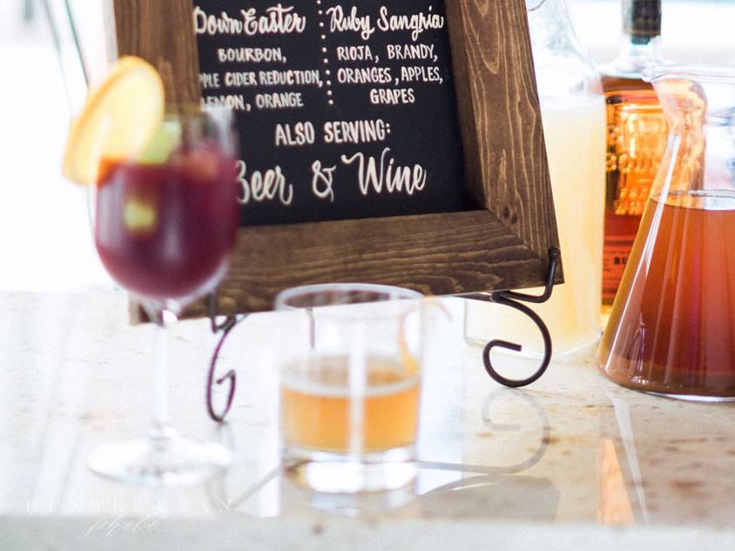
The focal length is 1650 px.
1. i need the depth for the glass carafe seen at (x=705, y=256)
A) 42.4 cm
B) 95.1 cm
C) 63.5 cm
B
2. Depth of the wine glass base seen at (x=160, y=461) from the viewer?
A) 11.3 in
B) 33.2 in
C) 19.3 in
B
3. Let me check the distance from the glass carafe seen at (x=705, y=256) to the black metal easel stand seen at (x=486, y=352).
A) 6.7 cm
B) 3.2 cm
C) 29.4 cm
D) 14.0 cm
D
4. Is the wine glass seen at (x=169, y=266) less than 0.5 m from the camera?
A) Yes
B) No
B
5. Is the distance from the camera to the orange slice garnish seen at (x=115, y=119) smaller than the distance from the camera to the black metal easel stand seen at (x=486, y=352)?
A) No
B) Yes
B
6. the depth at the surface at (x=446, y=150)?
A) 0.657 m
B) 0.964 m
B
